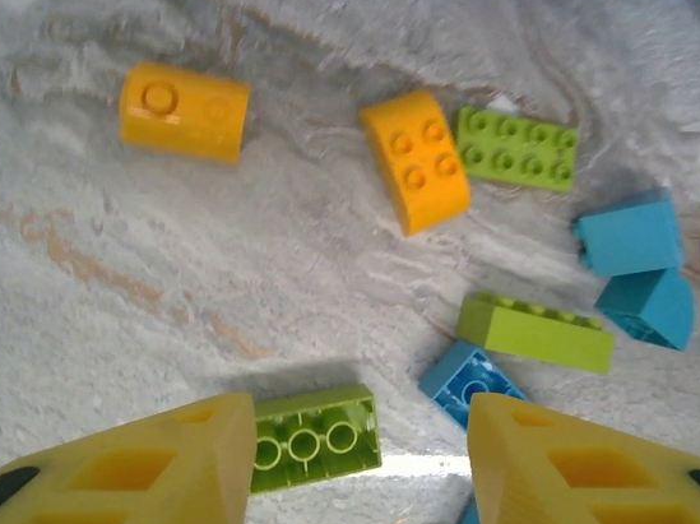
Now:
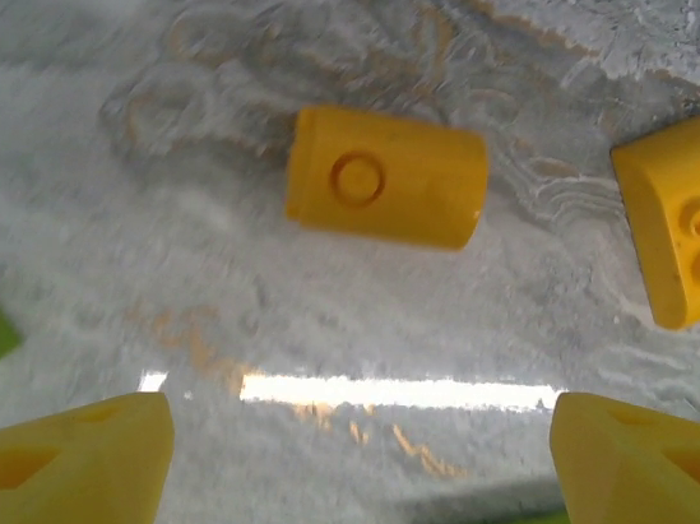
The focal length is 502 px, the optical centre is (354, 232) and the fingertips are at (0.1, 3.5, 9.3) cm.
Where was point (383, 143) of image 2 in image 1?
[178, 79]
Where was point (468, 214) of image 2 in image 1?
[235, 124]
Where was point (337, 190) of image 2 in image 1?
[145, 104]
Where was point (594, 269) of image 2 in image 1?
[354, 193]
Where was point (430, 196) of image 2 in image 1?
[208, 111]
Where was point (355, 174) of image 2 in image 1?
[156, 93]
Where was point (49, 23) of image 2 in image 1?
out of view
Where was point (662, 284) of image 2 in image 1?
[396, 199]
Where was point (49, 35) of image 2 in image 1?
out of view
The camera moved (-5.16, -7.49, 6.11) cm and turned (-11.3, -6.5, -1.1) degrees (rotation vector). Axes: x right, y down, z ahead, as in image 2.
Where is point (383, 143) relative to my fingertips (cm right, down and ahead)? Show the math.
Same point in image 1: (178, 79)
Lens distortion: small
With the camera's turn undone = (178, 79) rotated by (11.3, 6.5, 1.1) degrees = (232, -33)
Parallax in y = -33 - 143 = -176 px
Pixels from centre = -33 - 232 = -265 px
Depth = (focal length * move down - pixels from centre * move ahead) / parallax = (502 * (-7.49) - (-265) * 6.11) / (-176) = (-3759.98 - (-1619.15)) / (-176) = -2140.83 / (-176) = 12.2 cm
Right of the camera = (x - centre x) * depth / focal length = (383 - 354) * 12.2 / 502 = 0.7 cm
Down from the camera = (y - centre y) * depth / focal length = (143 - 232) * 12.2 / 502 = -2.2 cm
Offset = (right, down, depth) - fingertips = (0.7, -2.2, 12.2) - (0.1, 3.5, 9.3) = (0.6, -5.7, 2.9) cm
Is that point where the fingertips would close? no
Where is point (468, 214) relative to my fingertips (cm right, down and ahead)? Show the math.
Same point in image 1: (235, 124)
Lens distortion: small
With the camera's turn undone = (235, 124) rotated by (11.3, 6.5, 1.1) degrees = (291, 16)
Parallax in y = 16 - 214 = -198 px
Pixels from centre = 16 - 232 = -216 px
Depth = (focal length * move down - pixels from centre * move ahead) / parallax = (502 * (-7.49) - (-216) * 6.11) / (-198) = (-3759.98 - (-1319.76)) / (-198) = -2440.22 / (-198) = 12.3 cm
Right of the camera = (x - centre x) * depth / focal length = (468 - 354) * 12.3 / 502 = 2.8 cm
Down from the camera = (y - centre y) * depth / focal length = (214 - 232) * 12.3 / 502 = -0.4 cm
Offset = (right, down, depth) - fingertips = (2.8, -0.4, 12.3) - (0.1, 3.5, 9.3) = (2.7, -3.9, 3.0) cm
Is that point where the fingertips would close? no
